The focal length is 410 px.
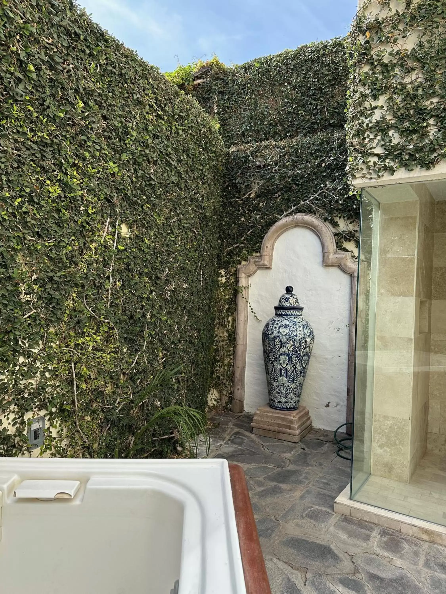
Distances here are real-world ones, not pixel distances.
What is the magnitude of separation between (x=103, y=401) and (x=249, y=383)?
7.38 ft

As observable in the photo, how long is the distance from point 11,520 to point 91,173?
1.83m

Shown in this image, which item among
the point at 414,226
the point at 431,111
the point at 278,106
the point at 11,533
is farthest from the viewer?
the point at 278,106

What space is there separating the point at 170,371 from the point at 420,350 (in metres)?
1.87

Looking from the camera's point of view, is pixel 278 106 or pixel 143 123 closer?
pixel 143 123

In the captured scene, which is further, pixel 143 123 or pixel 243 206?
pixel 243 206

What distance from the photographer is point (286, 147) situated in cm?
450

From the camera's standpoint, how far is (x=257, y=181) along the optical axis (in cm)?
461

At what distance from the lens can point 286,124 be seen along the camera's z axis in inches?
205

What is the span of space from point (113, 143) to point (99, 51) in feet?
1.72

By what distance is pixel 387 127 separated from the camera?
2436 mm

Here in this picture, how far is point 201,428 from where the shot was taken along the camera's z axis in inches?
101

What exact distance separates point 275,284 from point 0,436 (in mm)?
3121

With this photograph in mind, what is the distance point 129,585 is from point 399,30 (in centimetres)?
303

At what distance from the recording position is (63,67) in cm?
224

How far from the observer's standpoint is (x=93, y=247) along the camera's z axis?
251cm

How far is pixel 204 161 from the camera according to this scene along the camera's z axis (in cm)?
403

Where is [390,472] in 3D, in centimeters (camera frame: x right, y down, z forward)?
(111, 116, 274)

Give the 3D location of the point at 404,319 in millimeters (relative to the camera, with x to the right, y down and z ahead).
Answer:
(1205, 152, 2736)

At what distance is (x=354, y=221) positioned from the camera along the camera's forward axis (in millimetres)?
4109

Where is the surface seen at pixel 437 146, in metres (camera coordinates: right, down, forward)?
(1.20, -0.84, 2.30)

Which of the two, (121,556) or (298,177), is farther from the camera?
(298,177)

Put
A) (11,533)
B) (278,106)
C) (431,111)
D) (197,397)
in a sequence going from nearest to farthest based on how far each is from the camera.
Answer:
1. (11,533)
2. (431,111)
3. (197,397)
4. (278,106)
